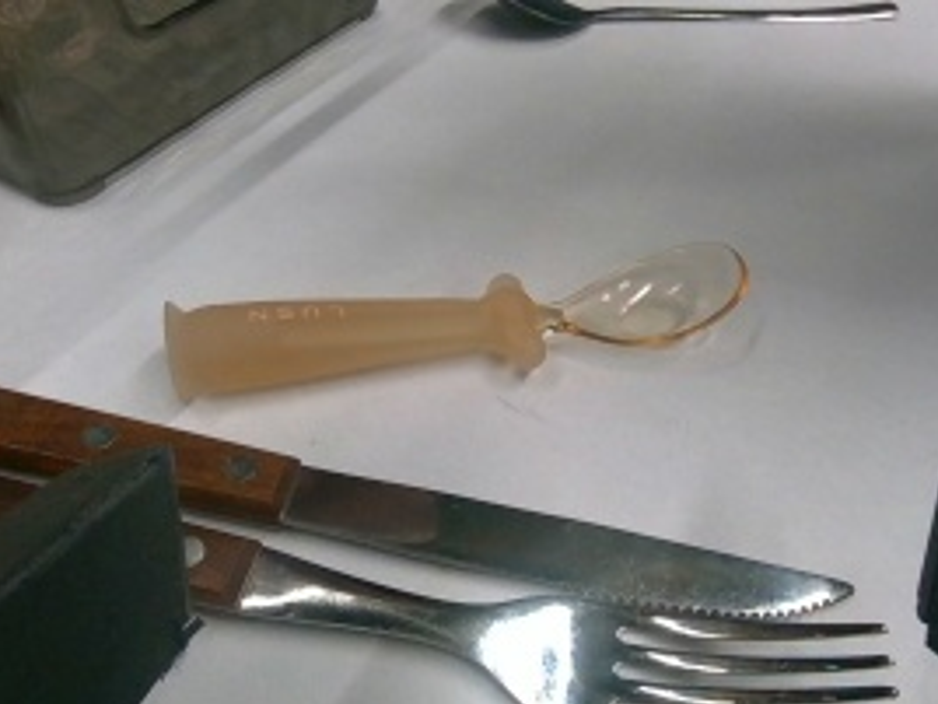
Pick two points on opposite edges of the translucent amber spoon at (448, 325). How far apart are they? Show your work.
Physical size ~ 14.0 cm
Edges: (171, 358), (748, 290)
Size in the image = sqrt((748 - 171)**2 + (358 - 290)**2) = 581 px
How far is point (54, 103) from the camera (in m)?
0.178
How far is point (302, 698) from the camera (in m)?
0.124
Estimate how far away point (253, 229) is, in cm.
19.5
